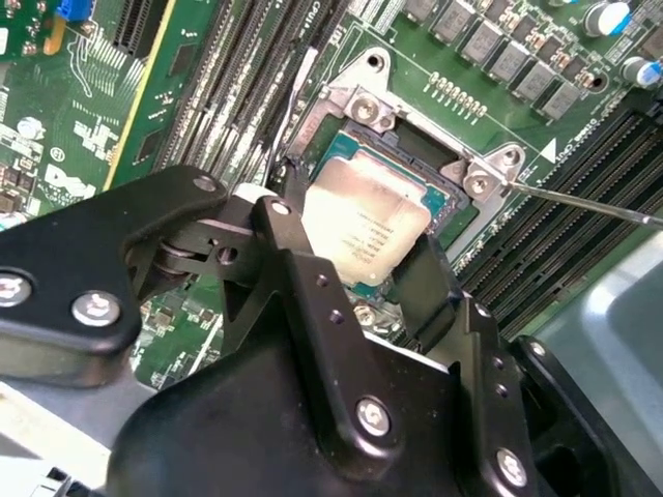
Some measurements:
Of the point at (493, 456) and the open socket at pixel (410, 145), which is a longer way from the camera? Use a full sentence.
=> Between the point at (493, 456) and the open socket at pixel (410, 145), the one lying at greater depth is the open socket at pixel (410, 145).
Of the point at (209, 222) and the point at (384, 241), which is a longer way from the camera? Use a full sentence.
=> Between the point at (209, 222) and the point at (384, 241), the one lying at greater depth is the point at (384, 241).
In this picture, how far from the camera is the point at (478, 204)? Use a full sentence.
=> The point at (478, 204) lies at roughly 14.9 cm from the camera.
How far does the point at (601, 90) sit from the open socket at pixel (410, 145)? Use a full sentence.
=> The real-world distance between the open socket at pixel (410, 145) and the point at (601, 90) is approximately 6.1 cm.
